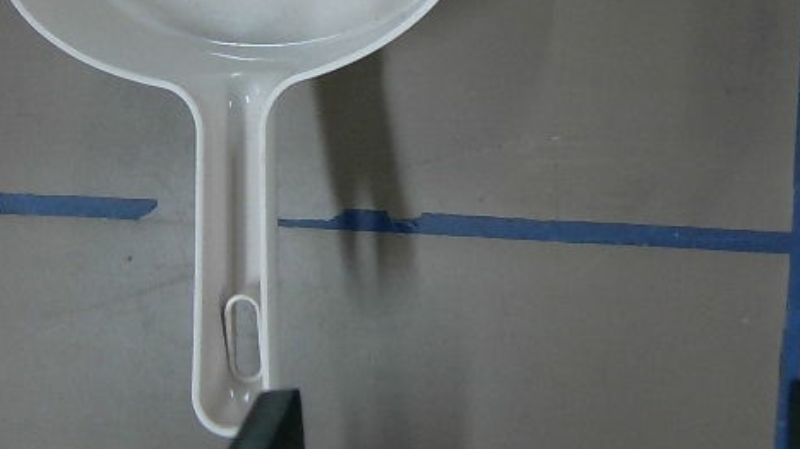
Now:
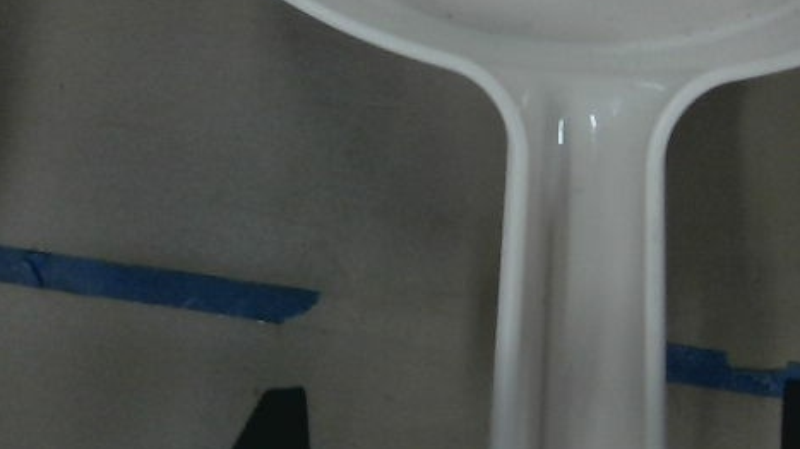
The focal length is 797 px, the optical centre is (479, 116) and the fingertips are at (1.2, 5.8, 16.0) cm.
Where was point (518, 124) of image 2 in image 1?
[198, 113]
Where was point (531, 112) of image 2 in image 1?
[214, 101]
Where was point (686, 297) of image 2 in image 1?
[361, 181]
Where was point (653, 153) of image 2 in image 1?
[262, 119]
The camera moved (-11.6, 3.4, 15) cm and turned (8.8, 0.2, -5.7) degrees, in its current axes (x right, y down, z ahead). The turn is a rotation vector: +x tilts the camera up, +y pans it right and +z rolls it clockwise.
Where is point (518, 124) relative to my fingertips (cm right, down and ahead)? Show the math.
Match in image 1: (198, 113)
Lens distortion: small
With the camera's turn undone = (198, 113) rotated by (-8.8, -0.2, 5.7) degrees = (188, 208)
Disparity in x = 188 - 518 = -330 px
Pixels from centre = 188 - 479 = -291 px
Depth = (focal length * move right - pixels from centre * move ahead) / disparity = (797 * (-11.6) - (-291) * 15) / (-330) = (-9245.2 - (-4365)) / (-330) = -4880.2 / (-330) = 14.8 cm
Right of the camera = (x - centre x) * depth / focal length = (518 - 479) * 14.8 / 797 = 0.7 cm
Down from the camera = (y - centre y) * depth / focal length = (124 - 116) * 14.8 / 797 = 0.1 cm
Offset = (right, down, depth) - fingertips = (0.7, 0.1, 14.8) - (1.2, 5.8, 16.0) = (-0.5, -5.7, -1.2) cm
Between the fingers? no
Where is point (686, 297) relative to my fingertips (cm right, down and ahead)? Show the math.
Match in image 1: (361, 181)
Lens distortion: small
With the camera's turn undone = (361, 181) rotated by (-8.8, -0.2, 5.7) degrees = (343, 294)
Disparity in x = 343 - 686 = -343 px
Pixels from centre = 343 - 479 = -136 px
Depth = (focal length * move right - pixels from centre * move ahead) / disparity = (797 * (-11.6) - (-136) * 15) / (-343) = (-9245.2 - (-2040)) / (-343) = -7205.2 / (-343) = 21.0 cm
Right of the camera = (x - centre x) * depth / focal length = (686 - 479) * 21.0 / 797 = 5.5 cm
Down from the camera = (y - centre y) * depth / focal length = (297 - 116) * 21.0 / 797 = 4.8 cm
Offset = (right, down, depth) - fingertips = (5.5, 4.8, 21.0) - (1.2, 5.8, 16.0) = (4.3, -1.0, 5.0) cm
Between the fingers? no
